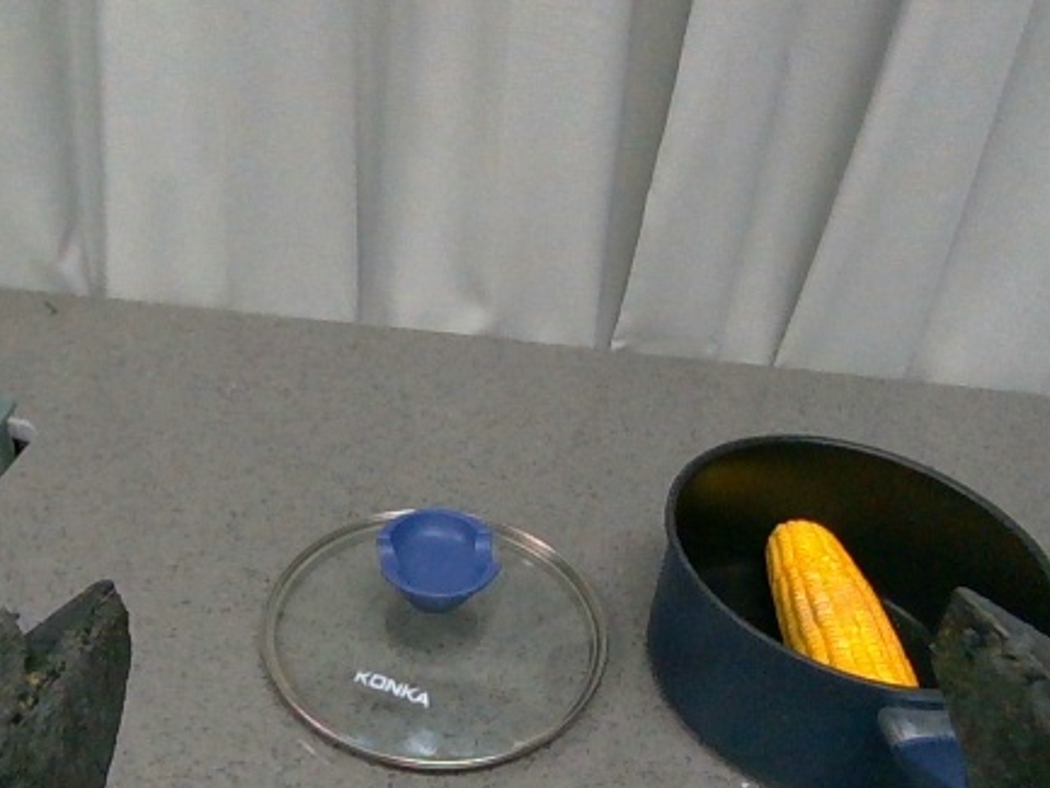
[request] After a top-bottom mirror of this image, would the corn sit in the right or left half?
[reply] right
[request] If a cloth is pulled across the picture starting from the right edge, which gets covered first: the corn or the lid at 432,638?
[reply] the corn
[request] Which side of the image has the pot at 828,735 in it, right or left?
[reply] right
